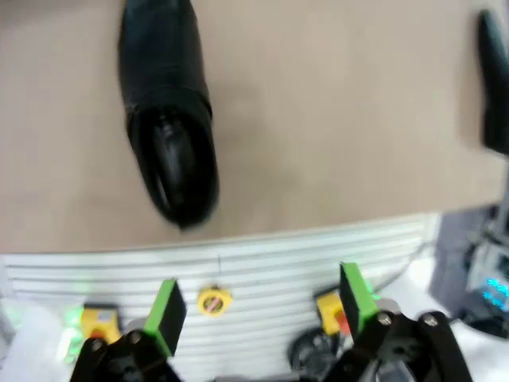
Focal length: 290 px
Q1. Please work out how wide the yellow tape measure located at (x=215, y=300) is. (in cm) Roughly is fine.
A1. 6 cm

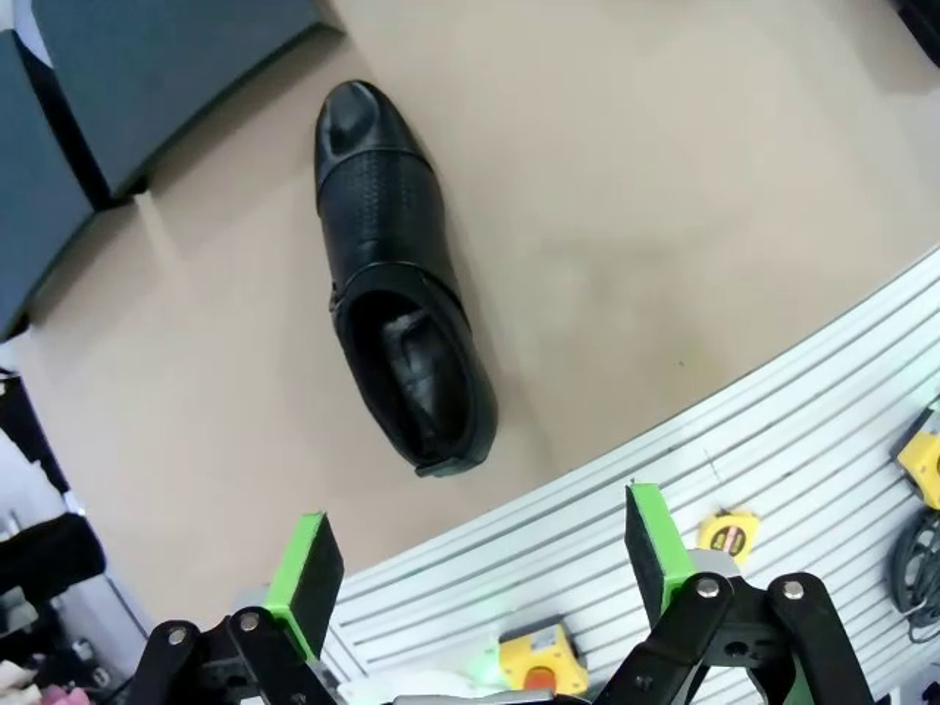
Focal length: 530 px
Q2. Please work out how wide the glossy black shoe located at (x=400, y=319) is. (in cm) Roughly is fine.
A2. 7 cm

